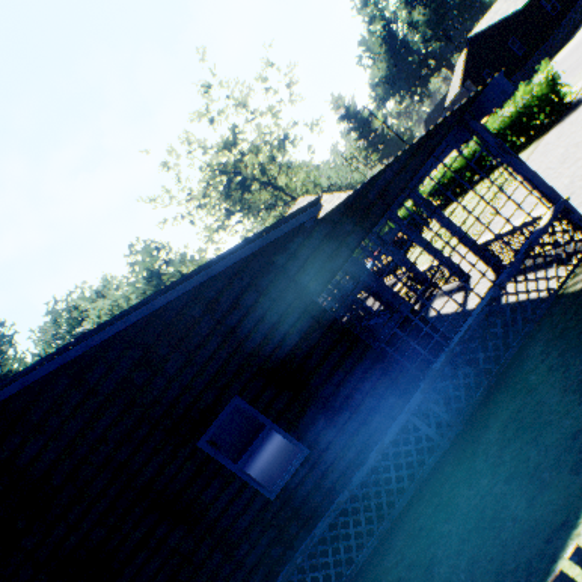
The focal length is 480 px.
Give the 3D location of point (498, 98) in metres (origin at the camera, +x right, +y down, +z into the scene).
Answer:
(3.76, -3.43, 8.73)

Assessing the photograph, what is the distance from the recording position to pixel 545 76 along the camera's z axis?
1973cm

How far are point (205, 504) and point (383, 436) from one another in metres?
3.20

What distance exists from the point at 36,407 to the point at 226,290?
3.48 meters

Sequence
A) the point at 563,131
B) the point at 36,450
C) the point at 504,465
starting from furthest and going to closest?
1. the point at 563,131
2. the point at 36,450
3. the point at 504,465

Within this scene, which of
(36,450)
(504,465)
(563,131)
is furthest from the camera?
(563,131)

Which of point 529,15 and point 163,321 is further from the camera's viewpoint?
point 529,15

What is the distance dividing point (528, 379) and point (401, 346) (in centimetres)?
234

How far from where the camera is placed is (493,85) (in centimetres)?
857

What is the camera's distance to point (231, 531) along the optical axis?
7.84 meters

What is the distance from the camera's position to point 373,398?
821 centimetres

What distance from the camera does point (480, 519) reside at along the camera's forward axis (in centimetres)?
598

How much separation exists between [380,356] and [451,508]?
2749 millimetres

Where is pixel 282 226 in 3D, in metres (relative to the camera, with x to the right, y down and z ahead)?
(-0.10, -0.99, 7.94)

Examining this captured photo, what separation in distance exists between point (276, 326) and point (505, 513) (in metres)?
4.53

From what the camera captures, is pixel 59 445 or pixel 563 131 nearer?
pixel 59 445

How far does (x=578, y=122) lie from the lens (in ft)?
54.6

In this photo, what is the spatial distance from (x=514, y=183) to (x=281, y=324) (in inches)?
576

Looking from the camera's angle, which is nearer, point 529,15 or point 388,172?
point 388,172

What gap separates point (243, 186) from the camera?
157 ft

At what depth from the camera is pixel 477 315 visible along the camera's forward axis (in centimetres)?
837

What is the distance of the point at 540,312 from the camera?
8621 mm

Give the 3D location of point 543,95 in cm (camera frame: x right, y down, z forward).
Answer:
(1072, -819, 2030)
